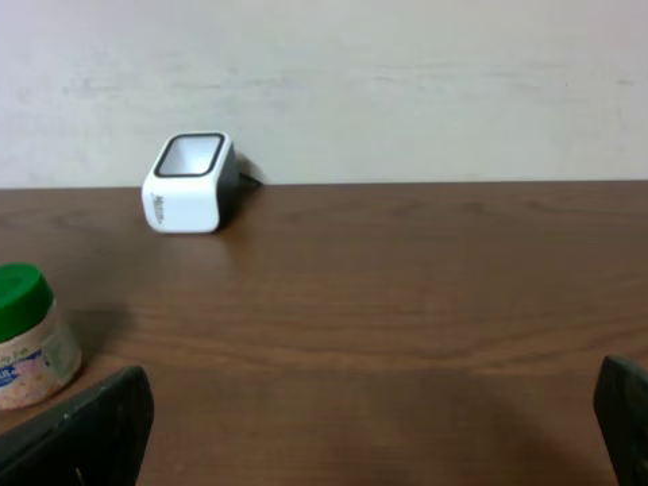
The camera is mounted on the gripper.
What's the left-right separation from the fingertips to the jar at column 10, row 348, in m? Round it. 0.23 m to the left
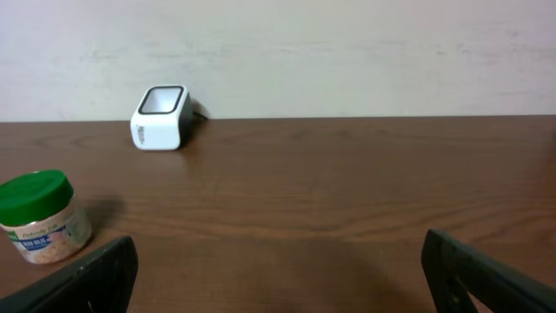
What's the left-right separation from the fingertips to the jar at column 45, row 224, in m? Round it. 0.23 m to the left
